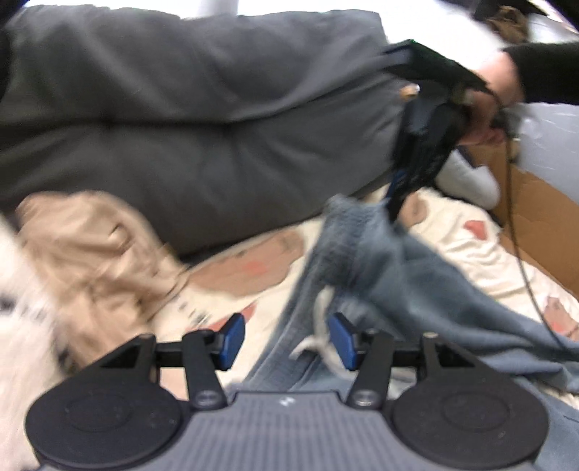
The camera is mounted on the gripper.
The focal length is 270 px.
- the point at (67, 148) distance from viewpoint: 21.2 cm.
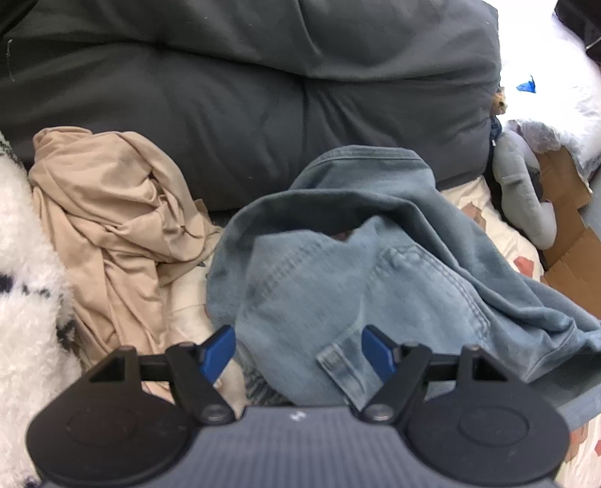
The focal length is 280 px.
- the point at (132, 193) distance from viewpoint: 19.1 cm.
